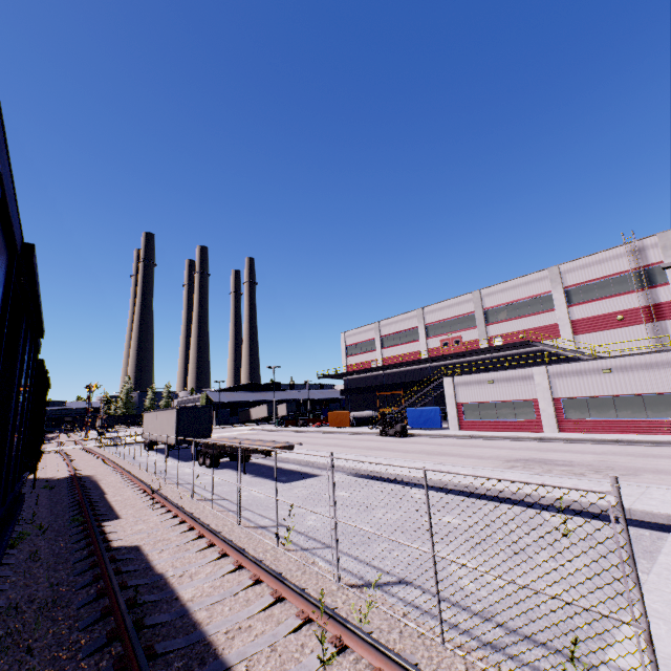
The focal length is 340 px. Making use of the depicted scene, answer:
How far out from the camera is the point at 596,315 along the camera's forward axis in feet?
98.5

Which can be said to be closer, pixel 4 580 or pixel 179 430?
pixel 4 580

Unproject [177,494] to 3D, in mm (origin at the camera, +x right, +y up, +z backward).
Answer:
(-6015, -6055, -12789)

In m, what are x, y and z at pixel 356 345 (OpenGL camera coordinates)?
(3.48, -1.61, -54.28)

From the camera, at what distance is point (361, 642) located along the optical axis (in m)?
4.00

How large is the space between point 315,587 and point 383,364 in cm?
4444

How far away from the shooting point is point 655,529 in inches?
314

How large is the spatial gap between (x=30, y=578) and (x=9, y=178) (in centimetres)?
802

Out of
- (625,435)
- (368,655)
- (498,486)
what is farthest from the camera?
(625,435)

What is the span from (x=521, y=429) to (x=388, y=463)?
26292mm

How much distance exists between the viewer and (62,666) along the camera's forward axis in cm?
423

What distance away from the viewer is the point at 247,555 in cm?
639

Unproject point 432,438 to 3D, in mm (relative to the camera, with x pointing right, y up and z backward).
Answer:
(8021, -8542, -27750)

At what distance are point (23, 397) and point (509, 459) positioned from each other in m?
18.5

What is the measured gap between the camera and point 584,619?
5.03 m

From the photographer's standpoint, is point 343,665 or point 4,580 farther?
point 4,580

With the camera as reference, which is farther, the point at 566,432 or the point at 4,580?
the point at 566,432

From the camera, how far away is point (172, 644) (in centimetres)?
436

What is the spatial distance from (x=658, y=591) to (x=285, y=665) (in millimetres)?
5292

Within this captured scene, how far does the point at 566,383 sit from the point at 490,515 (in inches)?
764

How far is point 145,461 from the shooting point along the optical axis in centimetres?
2541

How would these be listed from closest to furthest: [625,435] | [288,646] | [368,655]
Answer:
[368,655], [288,646], [625,435]

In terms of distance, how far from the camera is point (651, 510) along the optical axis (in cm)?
800
